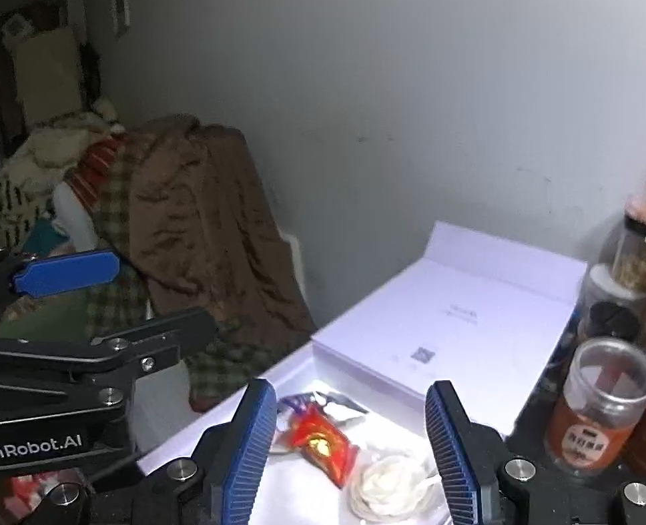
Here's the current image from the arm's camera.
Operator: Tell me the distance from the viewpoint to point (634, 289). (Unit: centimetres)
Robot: Approximately 36.2 centimetres.
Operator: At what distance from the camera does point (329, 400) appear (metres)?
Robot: Approximately 0.372 metres.
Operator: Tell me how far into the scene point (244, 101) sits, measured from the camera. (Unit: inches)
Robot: Approximately 37.7 inches.
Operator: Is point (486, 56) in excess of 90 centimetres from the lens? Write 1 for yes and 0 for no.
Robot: 0
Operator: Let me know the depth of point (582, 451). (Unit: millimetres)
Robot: Approximately 279 millimetres.
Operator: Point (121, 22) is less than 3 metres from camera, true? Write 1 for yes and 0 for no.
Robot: 1
